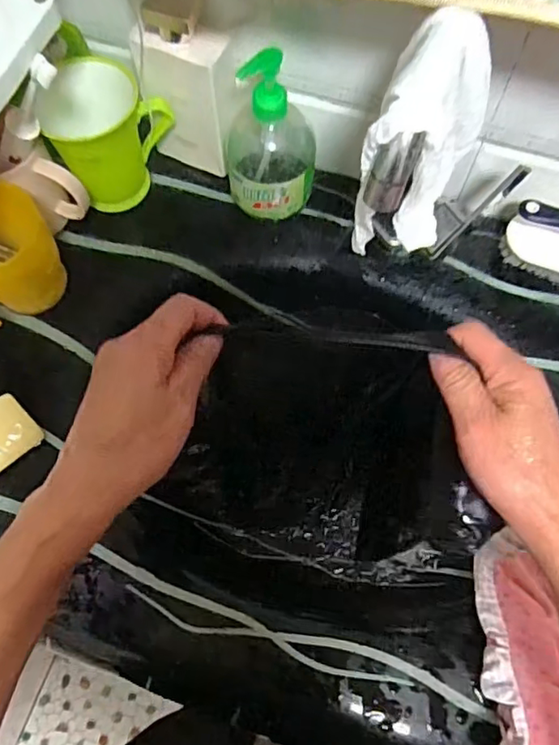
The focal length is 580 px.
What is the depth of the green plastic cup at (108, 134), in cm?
57.9
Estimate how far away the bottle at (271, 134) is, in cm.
54.7
